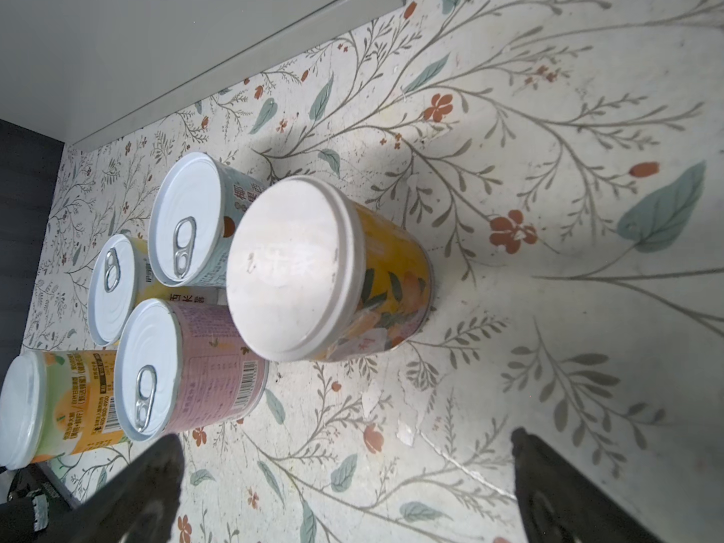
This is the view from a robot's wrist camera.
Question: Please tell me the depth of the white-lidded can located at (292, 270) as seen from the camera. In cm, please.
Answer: about 12 centimeters

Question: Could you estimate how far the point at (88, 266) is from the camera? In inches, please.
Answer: about 17 inches

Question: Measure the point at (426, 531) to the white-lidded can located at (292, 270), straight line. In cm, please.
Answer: about 13 centimeters

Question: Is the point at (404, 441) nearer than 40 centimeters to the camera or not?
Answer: yes

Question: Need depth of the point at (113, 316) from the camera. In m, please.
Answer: about 0.23 meters

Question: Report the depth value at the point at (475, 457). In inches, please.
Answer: about 6 inches

